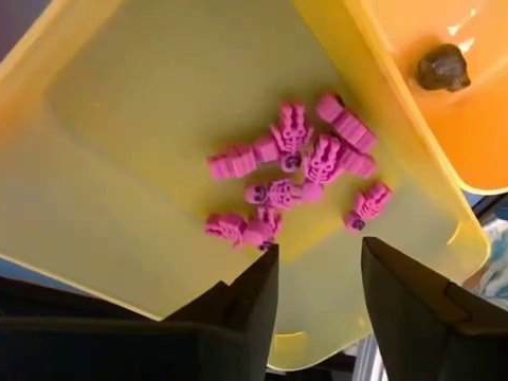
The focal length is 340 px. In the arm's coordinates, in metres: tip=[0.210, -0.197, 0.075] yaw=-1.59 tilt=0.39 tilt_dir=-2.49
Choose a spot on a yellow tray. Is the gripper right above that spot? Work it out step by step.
Yellow tray: at (97, 159)
Going straight down, the gripper lands at: (264, 145)
Error right in the picture ≈ -0.078 m
Error up in the picture ≈ -0.002 m
Picture right, in the arm's axes = (cos(yaw), sin(yaw)) = (cos(-1.59), sin(-1.59)) = (-0.019, -1.000)
Picture up, in the arm's axes = (-sin(yaw), cos(yaw)) = (1.000, -0.019)
Move = error right × picture right + error up × picture up = -0.078 × (-0.019, -1.000) + (-0.002) × (1.000, -0.019) = (-0.001, 0.078) m
Goal = tip + move = (0.210, -0.197) + (-0.001, 0.078) = (0.209, -0.119) m
Distance to move = √((-0.001)² + 0.078²) = 0.078 m
Lined up (within 0.02 m)? 0.078 ≥ 0.02, so no
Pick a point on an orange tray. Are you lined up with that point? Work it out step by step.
Orange tray: at (489, 95)
Going straight down, the gripper lands at: (264, 145)
Error right in the picture ≈ 0.111 m
Error up in the picture ≈ 0.018 m
Picture right, in the arm's axes = (cos(yaw), sin(yaw)) = (cos(-1.59), sin(-1.59)) = (-0.019, -1.000)
Picture up, in the arm's axes = (-sin(yaw), cos(yaw)) = (1.000, -0.019)
Move = error right × picture right + error up × picture up = 0.111 × (-0.019, -1.000) + 0.018 × (1.000, -0.019) = (0.016, -0.111) m
Goal = tip + move = (0.210, -0.197) + (0.016, -0.111) = (0.226, -0.308) m
Distance to move = √(0.016² + (-0.111)²) = 0.112 m
Lined up (within 0.02 m)? 0.112 ≥ 0.02, so no
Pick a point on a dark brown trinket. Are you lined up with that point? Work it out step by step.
Dark brown trinket: at (441, 65)
Going straight down, the gripper lands at: (264, 145)
Error right in the picture ≈ 0.080 m
Error up in the picture ≈ 0.035 m
Picture right, in the arm's axes = (cos(yaw), sin(yaw)) = (cos(-1.59), sin(-1.59)) = (-0.019, -1.000)
Picture up, in the arm's axes = (-sin(yaw), cos(yaw)) = (1.000, -0.019)
Move = error right × picture right + error up × picture up = 0.080 × (-0.019, -1.000) + 0.035 × (1.000, -0.019) = (0.033, -0.081) m
Goal = tip + move = (0.210, -0.197) + (0.033, -0.081) = (0.243, -0.278) m
Distance to move = √(0.033² + (-0.081)²) = 0.087 m
Lined up (within 0.02 m)? 0.087 ≥ 0.02, so no
